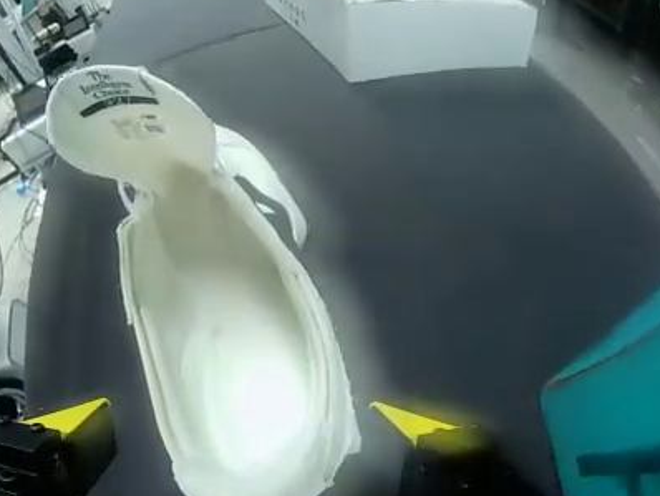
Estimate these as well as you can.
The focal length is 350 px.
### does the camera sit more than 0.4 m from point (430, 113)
no

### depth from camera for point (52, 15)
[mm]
around 2173 mm

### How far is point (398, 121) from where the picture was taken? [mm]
around 320 mm

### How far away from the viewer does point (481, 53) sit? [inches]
around 14.4 in

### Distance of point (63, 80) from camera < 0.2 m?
yes

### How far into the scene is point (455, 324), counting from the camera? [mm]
around 217 mm

